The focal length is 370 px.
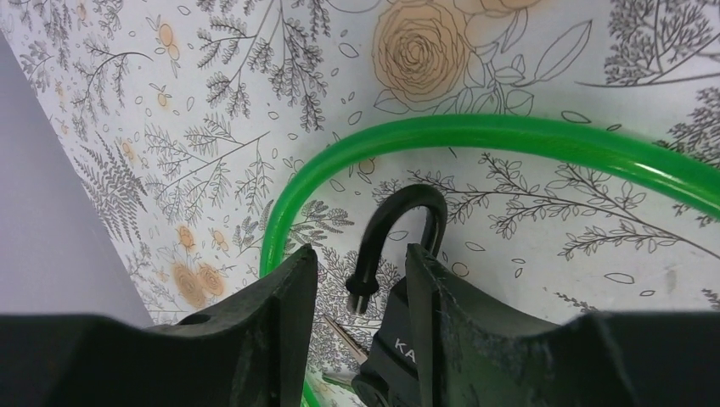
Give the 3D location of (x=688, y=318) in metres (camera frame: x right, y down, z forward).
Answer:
(0.031, 0.011, 0.034)

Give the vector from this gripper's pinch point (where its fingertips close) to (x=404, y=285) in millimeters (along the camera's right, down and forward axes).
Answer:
(19, 16, 15)

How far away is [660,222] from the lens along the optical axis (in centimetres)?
11.6

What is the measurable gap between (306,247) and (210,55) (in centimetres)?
12.7

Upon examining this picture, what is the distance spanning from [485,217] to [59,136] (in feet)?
1.309

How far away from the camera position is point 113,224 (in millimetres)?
356

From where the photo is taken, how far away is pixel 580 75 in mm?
113

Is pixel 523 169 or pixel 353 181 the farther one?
pixel 353 181

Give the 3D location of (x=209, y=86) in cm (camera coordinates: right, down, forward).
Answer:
(-8.7, -6.9, 20.6)

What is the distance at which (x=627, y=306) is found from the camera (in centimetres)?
13.1

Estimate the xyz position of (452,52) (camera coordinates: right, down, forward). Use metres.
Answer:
(0.032, -0.055, 0.130)

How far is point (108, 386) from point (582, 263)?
0.144 metres

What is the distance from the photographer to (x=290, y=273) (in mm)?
107

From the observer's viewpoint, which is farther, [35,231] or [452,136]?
[35,231]

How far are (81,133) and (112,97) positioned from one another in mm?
82

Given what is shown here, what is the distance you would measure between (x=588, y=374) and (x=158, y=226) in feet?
1.094

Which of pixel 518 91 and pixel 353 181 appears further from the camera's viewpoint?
pixel 353 181

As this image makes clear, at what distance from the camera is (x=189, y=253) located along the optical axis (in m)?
0.294

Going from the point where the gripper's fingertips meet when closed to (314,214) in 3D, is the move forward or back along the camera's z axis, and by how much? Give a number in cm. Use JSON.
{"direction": "forward", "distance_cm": 5.0}

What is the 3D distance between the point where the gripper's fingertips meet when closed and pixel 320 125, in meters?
0.065

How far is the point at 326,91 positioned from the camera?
0.165 m

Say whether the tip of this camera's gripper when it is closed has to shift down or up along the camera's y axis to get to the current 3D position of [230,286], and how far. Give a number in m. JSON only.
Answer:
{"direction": "down", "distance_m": 0.041}

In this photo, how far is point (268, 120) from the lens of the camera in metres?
0.191

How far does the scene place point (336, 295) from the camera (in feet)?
0.705

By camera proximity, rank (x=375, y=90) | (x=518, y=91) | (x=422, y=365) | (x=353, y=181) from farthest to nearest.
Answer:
(x=353, y=181) > (x=375, y=90) > (x=518, y=91) > (x=422, y=365)

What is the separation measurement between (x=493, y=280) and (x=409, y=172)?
0.191ft

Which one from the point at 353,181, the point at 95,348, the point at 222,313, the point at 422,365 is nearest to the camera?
the point at 95,348
